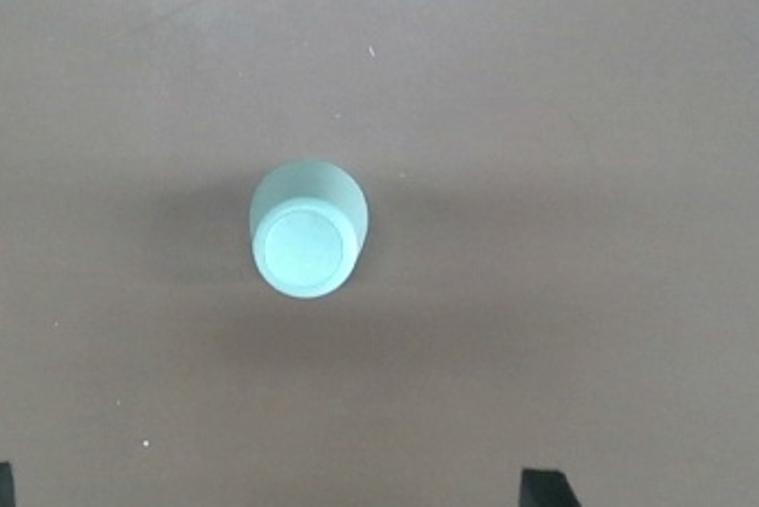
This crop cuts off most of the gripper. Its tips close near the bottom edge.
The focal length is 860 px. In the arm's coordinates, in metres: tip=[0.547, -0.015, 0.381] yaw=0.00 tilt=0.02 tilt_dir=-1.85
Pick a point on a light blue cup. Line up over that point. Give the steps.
Light blue cup: at (310, 207)
Where the gripper would land: (309, 217)
Error right in the image ≈ 0.000 m
Error up in the image ≈ 0.005 m
Image right, in the arm's axes = (cos(yaw), sin(yaw)) = (cos(0.00), sin(0.00)) = (1.000, 0.000)
Image up, in the arm's axes = (-sin(yaw), cos(yaw)) = (0.000, 1.000)
Move = error right × image right + error up × image up = 0.000 × (1.000, 0.000) + 0.005 × (0.000, 1.000) = (0.000, 0.005) m
Target = tip + move = (0.547, -0.015) + (0.000, 0.005) = (0.547, -0.010) m
Length of the move = √(0.000² + 0.005²) = 0.005 m
Lined up before the move (within 0.02 m)? 0.005 < 0.02, so yes
